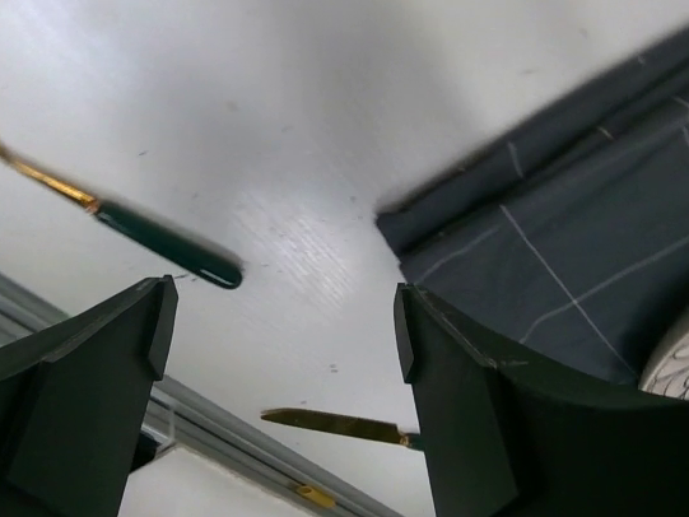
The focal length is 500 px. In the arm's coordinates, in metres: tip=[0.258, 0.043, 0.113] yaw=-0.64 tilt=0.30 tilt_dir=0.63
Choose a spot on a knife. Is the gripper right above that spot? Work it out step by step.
Knife: pixel (340, 425)
Going straight down, the gripper lands at: (270, 148)
Error right in the picture ≈ 0.045 m
Error up in the picture ≈ -0.225 m
Picture right, in the arm's axes = (cos(yaw), sin(yaw)) = (cos(-0.64), sin(-0.64)) = (0.802, -0.597)
Picture up, in the arm's axes = (-sin(yaw), cos(yaw)) = (0.597, 0.802)
Move = error right × picture right + error up × picture up = 0.045 × (0.802, -0.597) + (-0.225) × (0.597, 0.802) = (-0.098, -0.207) m
Target = tip + move = (0.258, 0.043) + (-0.098, -0.207) = (0.160, -0.164) m
Length of the move = √((-0.098)² + (-0.207)²) = 0.229 m
Lined up (within 0.02 m)? 0.229 ≥ 0.02, so no
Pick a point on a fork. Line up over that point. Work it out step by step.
Fork: pixel (168, 246)
Going straight down, the gripper lands at: (270, 148)
Error right in the picture ≈ -0.055 m
Error up in the picture ≈ -0.052 m
Picture right, in the arm's axes = (cos(yaw), sin(yaw)) = (cos(-0.64), sin(-0.64)) = (0.802, -0.597)
Picture up, in the arm's axes = (-sin(yaw), cos(yaw)) = (0.597, 0.802)
Move = error right × picture right + error up × picture up = -0.055 × (0.802, -0.597) + (-0.052) × (0.597, 0.802) = (-0.075, -0.009) m
Target = tip + move = (0.258, 0.043) + (-0.075, -0.009) = (0.183, 0.034) m
Length of the move = √((-0.075)² + (-0.009)²) = 0.076 m
Lined up to begin with (within 0.02 m)? 0.076 ≥ 0.02, so no
